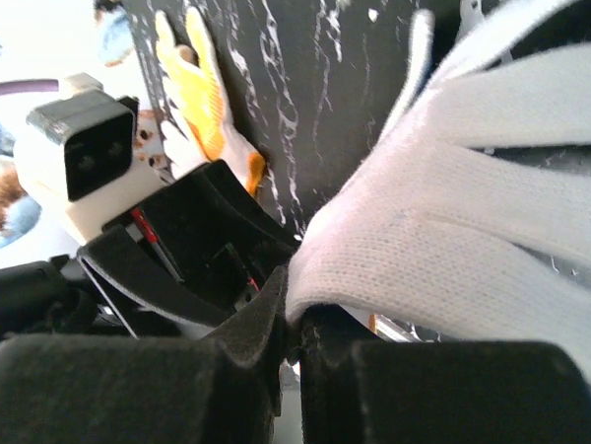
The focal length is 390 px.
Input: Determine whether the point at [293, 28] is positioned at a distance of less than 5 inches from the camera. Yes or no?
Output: No.
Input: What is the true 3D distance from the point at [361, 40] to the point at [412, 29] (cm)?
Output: 3.5 centimeters.
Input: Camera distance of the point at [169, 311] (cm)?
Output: 16.8 centimeters.
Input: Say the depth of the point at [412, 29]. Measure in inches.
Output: 7.0 inches.
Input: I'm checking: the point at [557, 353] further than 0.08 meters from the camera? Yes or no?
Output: No.
